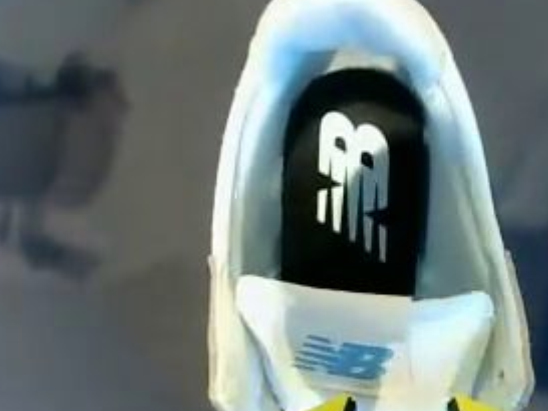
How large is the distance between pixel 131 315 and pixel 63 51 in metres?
0.183

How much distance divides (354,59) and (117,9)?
20.6 centimetres

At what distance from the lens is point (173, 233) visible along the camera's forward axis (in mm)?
230

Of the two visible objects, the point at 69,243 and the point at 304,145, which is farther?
the point at 69,243

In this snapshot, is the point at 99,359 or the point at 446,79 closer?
the point at 446,79

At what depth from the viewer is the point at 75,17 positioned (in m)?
0.259

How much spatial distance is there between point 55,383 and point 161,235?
0.480 ft

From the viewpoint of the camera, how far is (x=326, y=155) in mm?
167

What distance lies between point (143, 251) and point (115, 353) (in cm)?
6.8

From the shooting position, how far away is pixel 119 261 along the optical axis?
0.786ft

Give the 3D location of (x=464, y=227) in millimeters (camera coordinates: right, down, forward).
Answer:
(57, 6, 117)

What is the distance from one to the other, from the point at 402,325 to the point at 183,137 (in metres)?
0.169

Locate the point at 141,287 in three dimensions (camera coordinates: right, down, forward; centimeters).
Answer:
(-7.9, 4.5, 23.5)

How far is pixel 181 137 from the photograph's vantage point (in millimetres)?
231

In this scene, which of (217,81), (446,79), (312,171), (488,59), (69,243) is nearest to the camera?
(446,79)

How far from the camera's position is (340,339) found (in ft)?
0.353

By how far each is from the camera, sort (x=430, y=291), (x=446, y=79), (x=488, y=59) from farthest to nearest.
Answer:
(x=488, y=59) → (x=430, y=291) → (x=446, y=79)

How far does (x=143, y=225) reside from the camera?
0.773ft

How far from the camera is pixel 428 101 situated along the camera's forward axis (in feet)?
0.374

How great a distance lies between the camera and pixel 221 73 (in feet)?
0.743

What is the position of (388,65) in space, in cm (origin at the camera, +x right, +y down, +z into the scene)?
(3.1, -4.1, 11.4)

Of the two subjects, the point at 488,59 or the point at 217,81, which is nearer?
the point at 488,59

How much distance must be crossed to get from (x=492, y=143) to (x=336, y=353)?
5.63 inches
